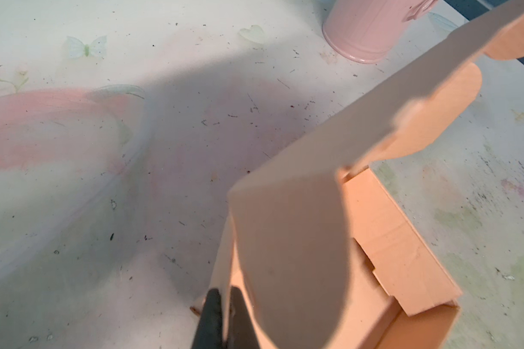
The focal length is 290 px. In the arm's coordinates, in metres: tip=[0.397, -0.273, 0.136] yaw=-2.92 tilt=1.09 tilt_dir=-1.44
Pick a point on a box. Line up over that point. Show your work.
Box: at (378, 254)
Going straight down, the gripper lands at: (184, 327)
Offset right in the picture: about 0.142 m
Offset up in the picture: about 0.043 m
Picture right, in the arm's axes = (cos(yaw), sin(yaw)) = (cos(-2.92), sin(-2.92)) = (-0.976, -0.220)
Picture up, in the arm's axes = (-sin(yaw), cos(yaw)) = (0.220, -0.976)
Move = offset right * picture right + offset up * picture up = 0.142 * (-0.976, -0.220) + 0.043 * (0.220, -0.976) = (-0.129, -0.073) m
Target = tip + move = (0.397, -0.273) + (-0.129, -0.073) = (0.268, -0.346) m
Distance to move = sqrt((-0.129)^2 + (-0.073)^2) = 0.148 m
Lined up to begin with (within 0.02 m)? 0.148 >= 0.02, so no
